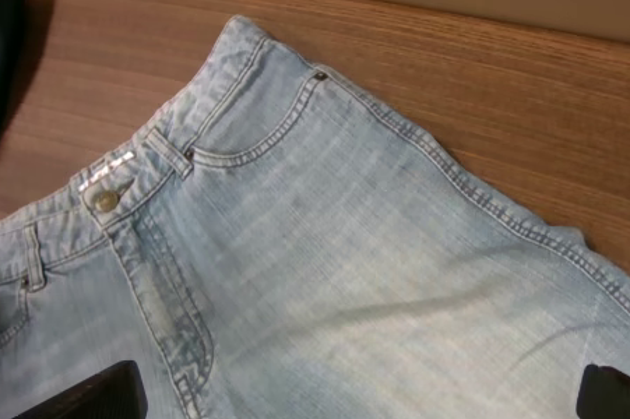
Q: Gripper aimed at the denim at x=362, y=320, within 50 millimeters? Yes or no?
A: no
Q: what's the forward distance to the denim at x=362, y=320 from the fingertips along the approach axis
In millimeters, please. Roughly is fine.
A: 168 millimeters
